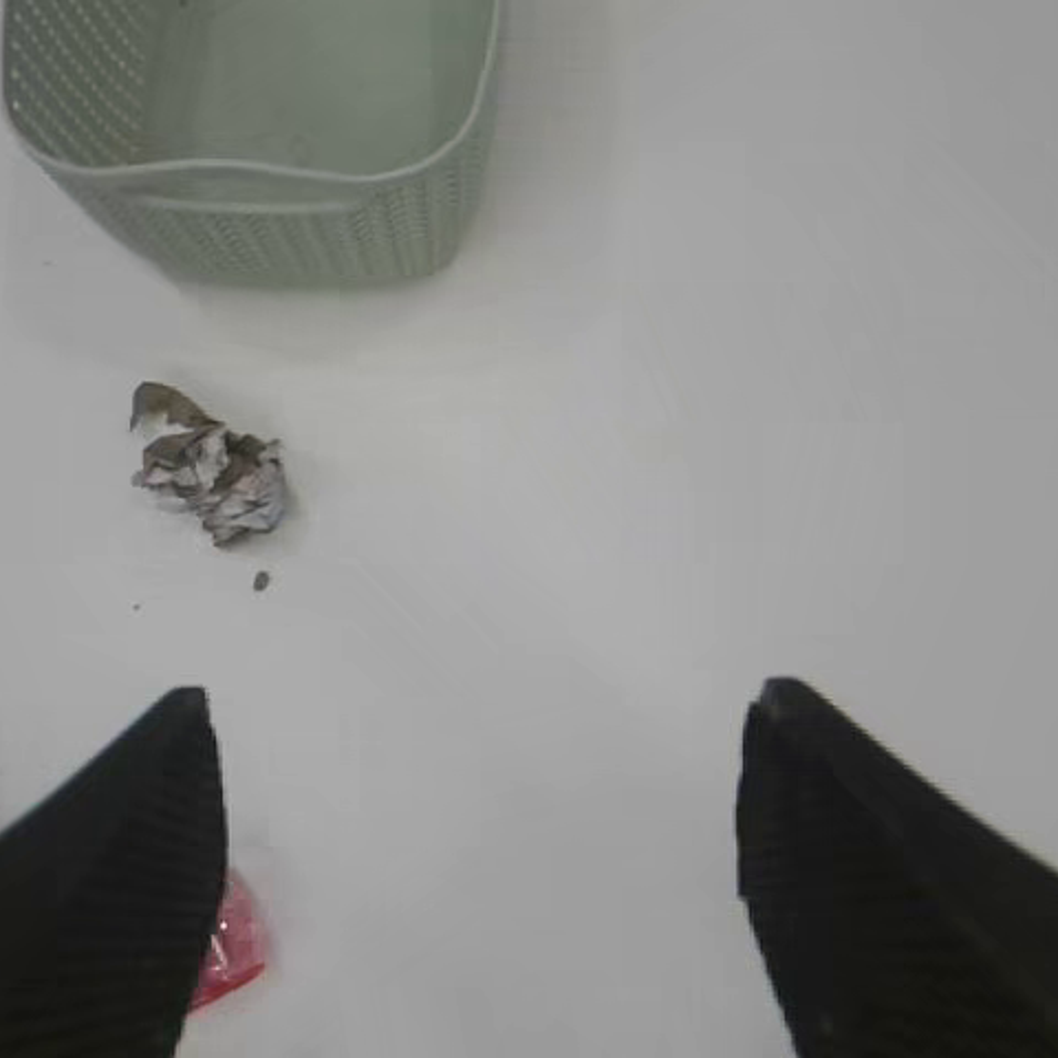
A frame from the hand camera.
Tell me how wide the paper scrap located at <210, 472> is. Use centimeters.
It measures about 3.2 centimetres.
